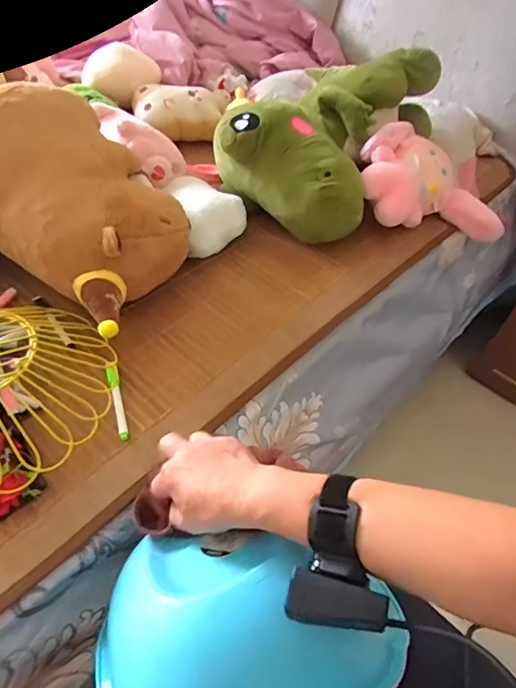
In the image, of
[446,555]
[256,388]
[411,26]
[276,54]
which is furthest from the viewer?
[276,54]

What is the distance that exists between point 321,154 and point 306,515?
59.4cm

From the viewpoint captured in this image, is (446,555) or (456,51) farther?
(456,51)

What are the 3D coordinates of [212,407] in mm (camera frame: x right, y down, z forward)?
(-56, 78, 586)

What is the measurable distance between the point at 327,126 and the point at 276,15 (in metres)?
0.496

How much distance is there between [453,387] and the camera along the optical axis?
1.312 m

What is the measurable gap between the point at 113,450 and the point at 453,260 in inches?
27.81

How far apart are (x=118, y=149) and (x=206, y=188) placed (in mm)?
166

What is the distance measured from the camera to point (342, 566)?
33.8 centimetres

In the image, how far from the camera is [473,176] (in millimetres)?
1012

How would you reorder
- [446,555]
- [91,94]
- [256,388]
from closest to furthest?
[446,555], [256,388], [91,94]

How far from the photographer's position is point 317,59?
1205 mm

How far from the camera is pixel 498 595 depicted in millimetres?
291

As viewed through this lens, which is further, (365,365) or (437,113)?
(437,113)

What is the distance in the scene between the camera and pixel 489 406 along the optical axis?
1.290 meters

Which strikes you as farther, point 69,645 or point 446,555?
point 69,645

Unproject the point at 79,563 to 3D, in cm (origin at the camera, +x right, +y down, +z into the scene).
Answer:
(-17.7, 21.7, 47.1)

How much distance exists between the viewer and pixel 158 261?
655mm

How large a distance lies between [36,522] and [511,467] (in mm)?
1263

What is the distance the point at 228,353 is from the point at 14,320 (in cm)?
26.4

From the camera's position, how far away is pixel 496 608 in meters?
0.293

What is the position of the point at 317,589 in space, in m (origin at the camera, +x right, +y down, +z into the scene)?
(0.042, 0.173, 0.337)

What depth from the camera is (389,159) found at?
2.682ft
